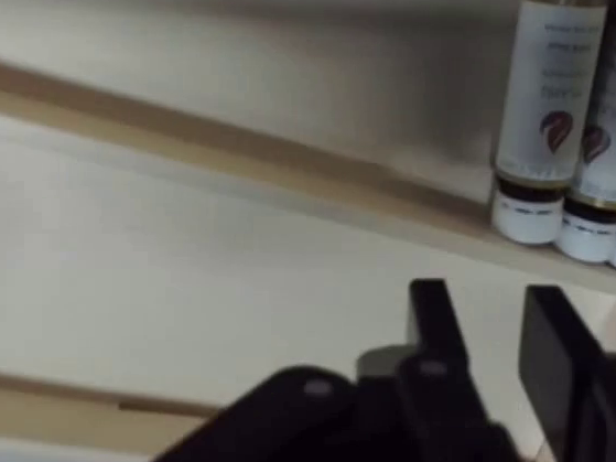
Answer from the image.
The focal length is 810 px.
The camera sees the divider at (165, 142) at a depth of 22 cm.
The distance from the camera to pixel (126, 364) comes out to 25 cm.
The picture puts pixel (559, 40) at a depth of 22 cm.
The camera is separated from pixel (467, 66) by 24 cm.
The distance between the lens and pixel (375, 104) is 24 cm.
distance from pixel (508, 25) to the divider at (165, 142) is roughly 10 cm
